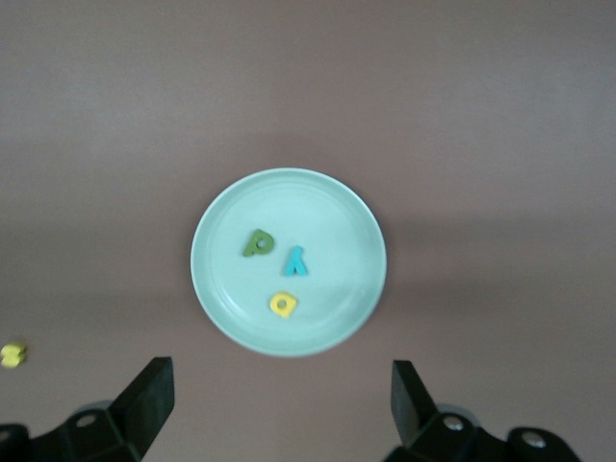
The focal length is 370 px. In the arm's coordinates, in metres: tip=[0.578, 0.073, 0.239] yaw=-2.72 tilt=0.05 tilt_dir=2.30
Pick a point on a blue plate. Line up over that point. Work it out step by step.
Blue plate: at (302, 207)
Spot straight below the gripper: (294, 253)
Gap right in the image ≈ 0.010 m
Gap up in the image ≈ 0.048 m
Image right, in the arm's axes = (cos(yaw), sin(yaw)) = (cos(-2.72), sin(-2.72)) = (-0.912, -0.409)
Image up, in the arm's axes = (-sin(yaw), cos(yaw)) = (0.409, -0.912)
Move = gap right · image right + gap up · image up = 0.010 · (-0.912, -0.409) + 0.048 · (0.409, -0.912) = (0.011, -0.048) m
Goal = tip + move = (0.578, 0.073) + (0.011, -0.048) = (0.589, 0.025) m
Distance to move = √(0.011² + (-0.048)²) = 0.049 m
Lined up before the move (within 0.02 m)? 0.049 ≥ 0.02, so no
